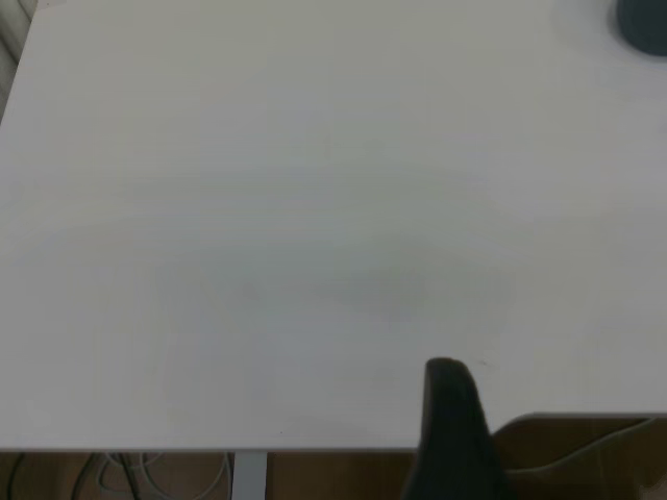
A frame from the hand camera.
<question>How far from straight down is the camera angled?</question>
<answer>Roughly 25 degrees.</answer>
